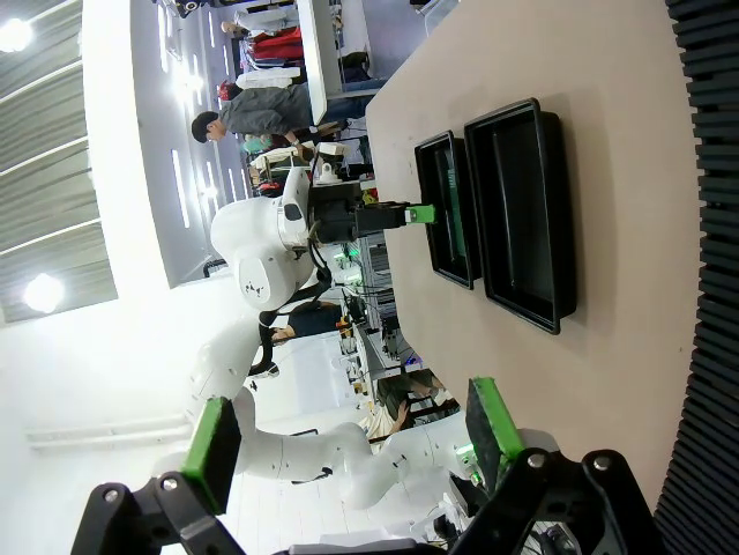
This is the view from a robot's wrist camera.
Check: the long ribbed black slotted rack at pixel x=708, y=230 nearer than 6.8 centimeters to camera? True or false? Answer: False.
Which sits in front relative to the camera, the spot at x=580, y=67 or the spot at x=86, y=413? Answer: The spot at x=580, y=67.
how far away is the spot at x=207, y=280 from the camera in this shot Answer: About 425.8 centimeters.
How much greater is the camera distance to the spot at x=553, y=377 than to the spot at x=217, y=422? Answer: About 27.2 centimeters.
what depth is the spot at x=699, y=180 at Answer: About 16.1 centimeters.
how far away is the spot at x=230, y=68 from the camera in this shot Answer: About 627.3 centimeters.
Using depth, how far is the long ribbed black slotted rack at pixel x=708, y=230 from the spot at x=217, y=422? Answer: About 23.3 centimeters.
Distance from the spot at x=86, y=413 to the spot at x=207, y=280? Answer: About 250.6 centimeters.
